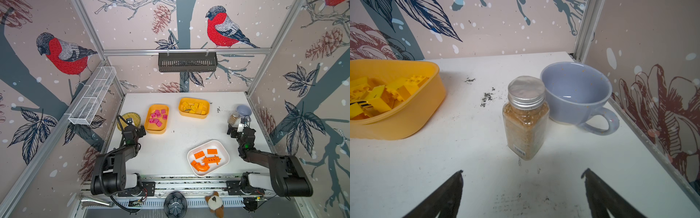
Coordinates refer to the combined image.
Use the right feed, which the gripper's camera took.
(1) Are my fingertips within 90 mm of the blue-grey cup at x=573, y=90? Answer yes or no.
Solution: No
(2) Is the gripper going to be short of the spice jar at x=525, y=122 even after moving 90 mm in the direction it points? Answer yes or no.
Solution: No
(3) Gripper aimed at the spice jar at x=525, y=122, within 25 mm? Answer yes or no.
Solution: Yes
